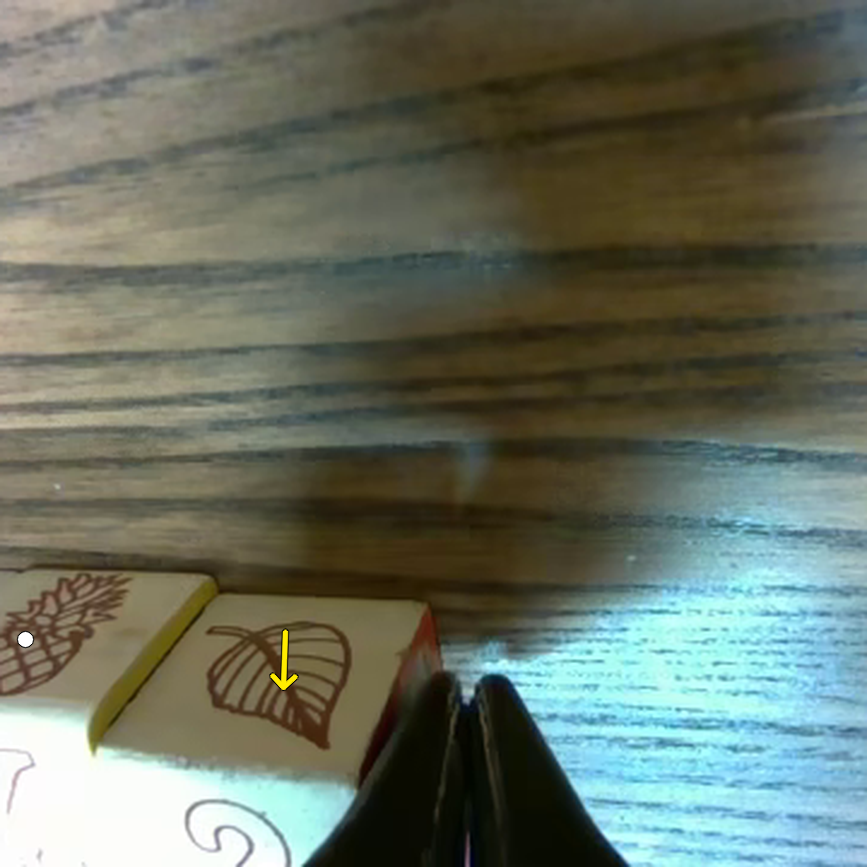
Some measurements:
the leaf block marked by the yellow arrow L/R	Left
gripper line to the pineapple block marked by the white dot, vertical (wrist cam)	Up 0.8 cm
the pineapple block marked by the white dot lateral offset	Left 5.4 cm
